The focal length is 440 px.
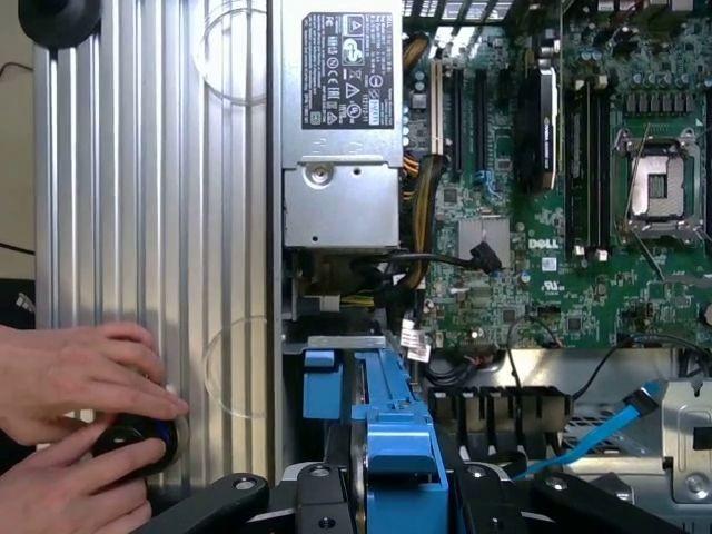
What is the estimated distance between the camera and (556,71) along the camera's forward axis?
0.322m

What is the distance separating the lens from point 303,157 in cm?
24.0

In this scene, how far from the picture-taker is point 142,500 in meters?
0.344

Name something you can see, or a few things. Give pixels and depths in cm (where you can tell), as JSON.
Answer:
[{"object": "blue carrier", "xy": [399, 446], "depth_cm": 11.2}, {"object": "blue data cable", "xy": [606, 427]}, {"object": "grey power supply", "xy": [339, 124], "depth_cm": 23.9}]

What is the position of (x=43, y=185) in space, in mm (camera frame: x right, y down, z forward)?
(-296, -83, 412)

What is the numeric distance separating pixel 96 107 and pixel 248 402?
316 millimetres

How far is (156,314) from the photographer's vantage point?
41.5cm

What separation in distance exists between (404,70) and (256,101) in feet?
0.518

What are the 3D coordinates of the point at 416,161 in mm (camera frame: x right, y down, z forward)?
(50, -90, 358)

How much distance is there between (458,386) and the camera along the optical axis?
376 mm

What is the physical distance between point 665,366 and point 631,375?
3.4 centimetres

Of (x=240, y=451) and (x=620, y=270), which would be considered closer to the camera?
(x=620, y=270)

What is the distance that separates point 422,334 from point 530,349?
0.414 feet

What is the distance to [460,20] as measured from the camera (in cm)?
38.1

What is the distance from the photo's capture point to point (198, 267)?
415 mm

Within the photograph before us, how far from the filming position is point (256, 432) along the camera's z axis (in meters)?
0.414

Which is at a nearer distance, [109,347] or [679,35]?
[109,347]

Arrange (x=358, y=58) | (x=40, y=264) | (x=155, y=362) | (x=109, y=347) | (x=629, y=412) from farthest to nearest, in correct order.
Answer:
(x=40, y=264)
(x=155, y=362)
(x=109, y=347)
(x=629, y=412)
(x=358, y=58)
